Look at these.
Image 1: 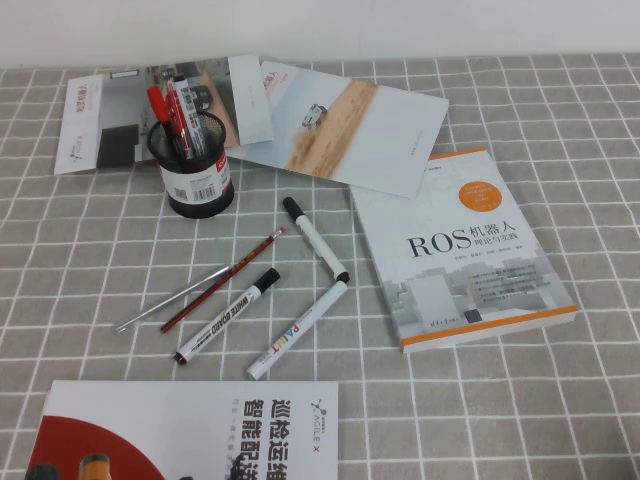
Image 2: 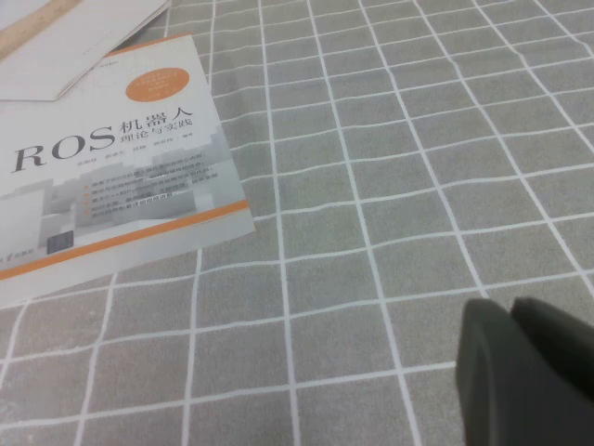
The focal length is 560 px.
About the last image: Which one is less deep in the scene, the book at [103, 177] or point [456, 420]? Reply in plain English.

When the book at [103, 177] and point [456, 420] are compared by distance to the camera, the closer is point [456, 420].

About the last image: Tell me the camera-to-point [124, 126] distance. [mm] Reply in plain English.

The estimated depth of point [124, 126] from the camera is 380 millimeters.

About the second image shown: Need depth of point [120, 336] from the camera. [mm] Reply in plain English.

From where the picture was taken, point [120, 336] is about 274 millimeters away.

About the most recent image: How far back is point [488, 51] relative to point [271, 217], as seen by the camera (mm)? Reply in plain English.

The range offset of point [488, 51] beyond point [271, 217] is 86 millimeters.

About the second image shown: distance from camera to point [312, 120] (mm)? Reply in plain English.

Point [312, 120] has a depth from the camera of 381 millimeters.

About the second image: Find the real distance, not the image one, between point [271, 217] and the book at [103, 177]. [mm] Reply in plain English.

The straight-line distance between point [271, 217] and the book at [103, 177] is 108 millimeters.

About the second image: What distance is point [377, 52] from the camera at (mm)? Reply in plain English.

Measured from the camera, point [377, 52] is 430 millimeters away.

